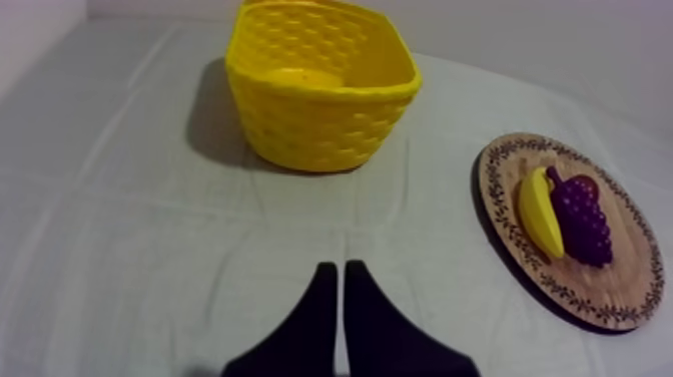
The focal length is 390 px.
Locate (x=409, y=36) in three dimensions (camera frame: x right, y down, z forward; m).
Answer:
(0.130, -0.276, 0.642)

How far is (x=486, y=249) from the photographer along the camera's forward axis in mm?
386

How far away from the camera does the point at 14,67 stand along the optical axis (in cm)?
40.6

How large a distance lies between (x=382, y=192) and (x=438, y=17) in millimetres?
389

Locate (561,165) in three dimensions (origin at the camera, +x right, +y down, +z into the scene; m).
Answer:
(0.341, -0.039, 0.515)

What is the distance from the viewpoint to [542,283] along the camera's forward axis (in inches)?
13.80

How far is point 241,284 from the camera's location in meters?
0.303

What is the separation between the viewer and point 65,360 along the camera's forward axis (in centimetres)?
21.6

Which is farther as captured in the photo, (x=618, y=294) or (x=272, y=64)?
(x=272, y=64)

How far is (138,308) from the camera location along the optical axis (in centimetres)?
26.5

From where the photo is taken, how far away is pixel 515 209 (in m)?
0.421

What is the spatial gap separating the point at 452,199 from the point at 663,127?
87.9cm

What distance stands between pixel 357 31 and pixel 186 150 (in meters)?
0.269

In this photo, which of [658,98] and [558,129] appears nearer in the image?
[558,129]

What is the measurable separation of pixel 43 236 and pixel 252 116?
9.20 inches

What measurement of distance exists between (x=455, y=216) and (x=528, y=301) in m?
0.124

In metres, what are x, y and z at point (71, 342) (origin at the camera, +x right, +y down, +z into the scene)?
(-0.201, 0.115, 0.228)

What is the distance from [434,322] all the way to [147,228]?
266 mm

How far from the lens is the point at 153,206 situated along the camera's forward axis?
0.337m

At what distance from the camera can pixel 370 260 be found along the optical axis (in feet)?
1.145

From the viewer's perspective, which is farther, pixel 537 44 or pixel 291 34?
pixel 537 44

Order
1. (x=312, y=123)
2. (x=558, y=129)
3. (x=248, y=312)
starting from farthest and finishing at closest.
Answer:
(x=558, y=129) → (x=312, y=123) → (x=248, y=312)

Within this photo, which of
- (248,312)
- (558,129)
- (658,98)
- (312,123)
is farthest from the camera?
(658,98)
